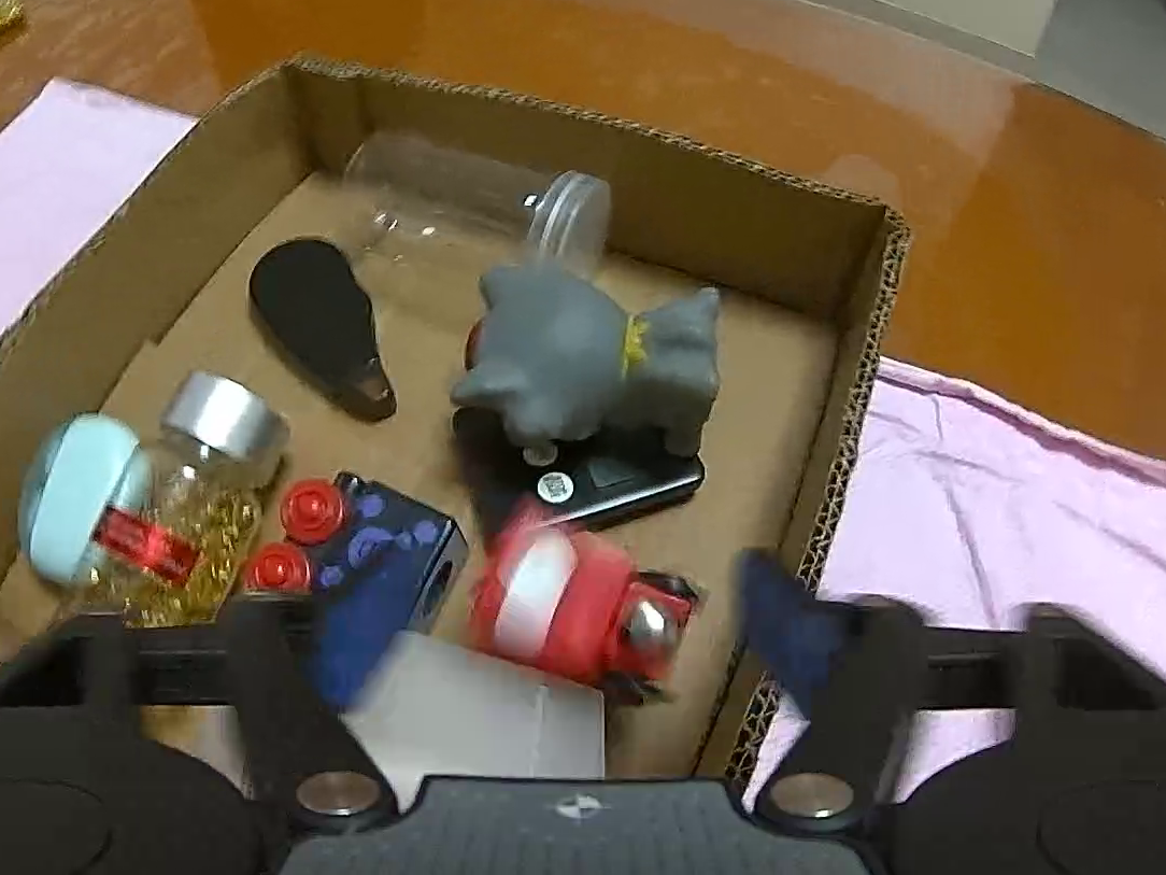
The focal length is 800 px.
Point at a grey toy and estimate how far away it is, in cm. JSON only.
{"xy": [559, 358], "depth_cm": 21.4}
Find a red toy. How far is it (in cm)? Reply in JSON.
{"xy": [559, 602], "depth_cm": 17.2}
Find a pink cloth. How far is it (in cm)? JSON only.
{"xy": [978, 509], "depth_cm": 25.1}
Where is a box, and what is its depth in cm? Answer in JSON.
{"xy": [805, 262], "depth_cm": 27.6}
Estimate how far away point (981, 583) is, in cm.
23.6
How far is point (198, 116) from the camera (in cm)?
37.9
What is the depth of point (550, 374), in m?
0.213
